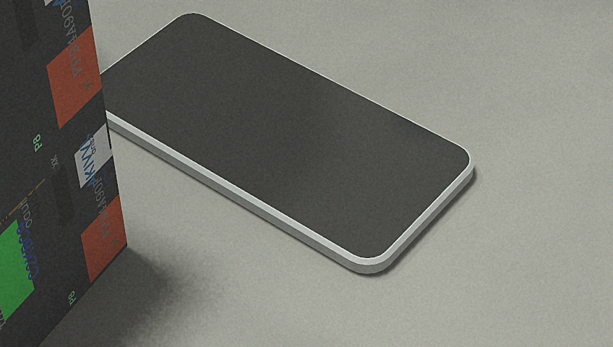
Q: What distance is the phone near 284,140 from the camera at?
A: approximately 48.5 centimeters
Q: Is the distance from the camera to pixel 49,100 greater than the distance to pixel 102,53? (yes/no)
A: no
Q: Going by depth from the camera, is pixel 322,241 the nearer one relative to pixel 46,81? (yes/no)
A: no
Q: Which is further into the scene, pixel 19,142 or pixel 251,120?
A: pixel 251,120
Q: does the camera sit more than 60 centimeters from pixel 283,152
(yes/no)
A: no
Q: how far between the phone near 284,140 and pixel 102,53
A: approximately 10.3 centimeters
